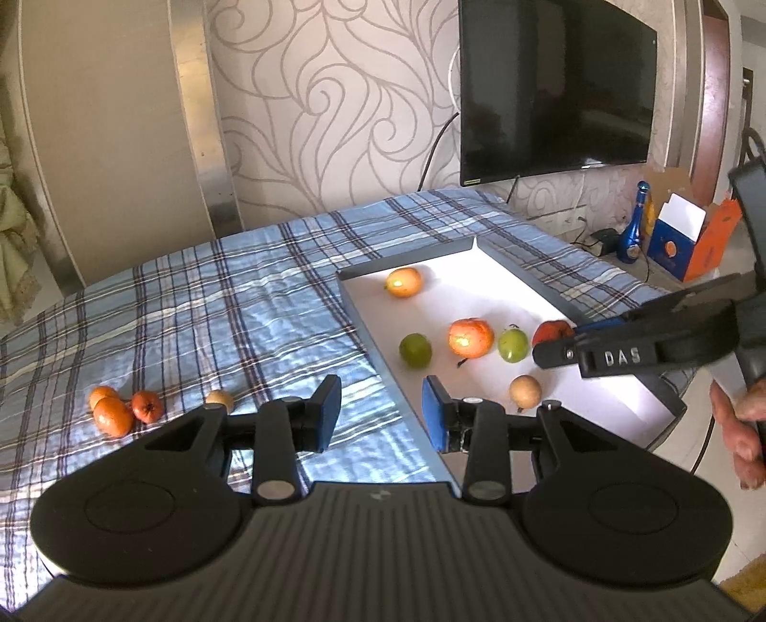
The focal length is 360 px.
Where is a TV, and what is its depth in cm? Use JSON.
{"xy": [557, 78], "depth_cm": 66.8}
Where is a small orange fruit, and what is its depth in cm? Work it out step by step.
Position in the image: (405, 282)
Endpoints: (385, 282), (422, 282)
Span in pixels = 422 − 385 = 37 px
Real span ≈ 3.9 cm
Distance from the camera = focal length × real span ÷ span in pixels = 360 × 3.9 ÷ 37 = 37.9 cm
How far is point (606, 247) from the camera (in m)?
1.14
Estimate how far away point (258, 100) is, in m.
0.53
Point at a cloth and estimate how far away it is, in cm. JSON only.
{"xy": [243, 314], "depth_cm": 38.5}
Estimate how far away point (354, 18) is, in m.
0.51
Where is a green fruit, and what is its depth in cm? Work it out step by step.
Position in the image: (416, 350)
Endpoints: (415, 333), (415, 368)
Span in pixels = 368 − 333 = 35 px
Real span ≈ 2.9 cm
Distance from the camera = focal length × real span ÷ span in pixels = 360 × 2.9 ÷ 35 = 29.8 cm
